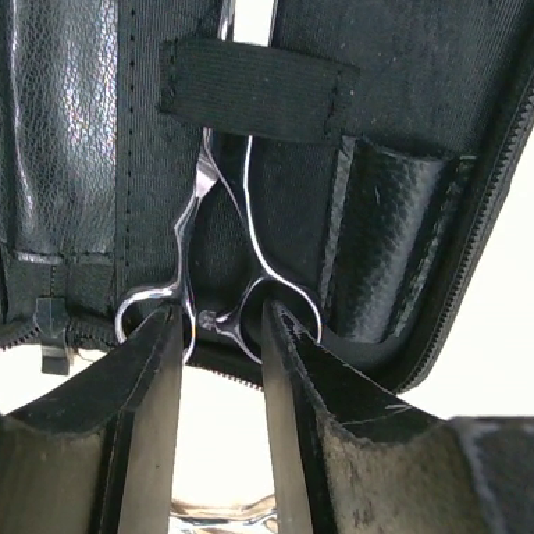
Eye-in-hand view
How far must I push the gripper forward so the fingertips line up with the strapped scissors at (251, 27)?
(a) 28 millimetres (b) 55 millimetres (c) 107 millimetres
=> a
